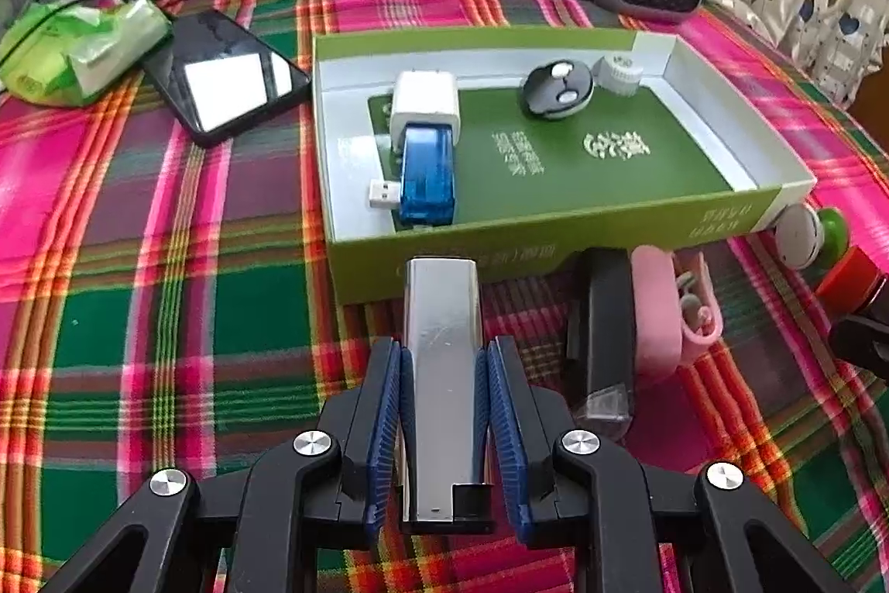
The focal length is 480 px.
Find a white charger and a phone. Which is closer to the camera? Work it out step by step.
White charger: pixel (426, 105), depth ≈ 21.7 cm
Phone: pixel (228, 81), depth ≈ 24.8 cm
Compare the depths: 21.7 < 24.8
Answer: white charger
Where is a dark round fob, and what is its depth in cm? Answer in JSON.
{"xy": [557, 89], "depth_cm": 24.4}
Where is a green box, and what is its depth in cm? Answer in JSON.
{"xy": [519, 244], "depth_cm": 16.2}
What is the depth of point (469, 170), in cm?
21.9
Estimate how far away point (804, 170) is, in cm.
19.6
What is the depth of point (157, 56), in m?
0.268
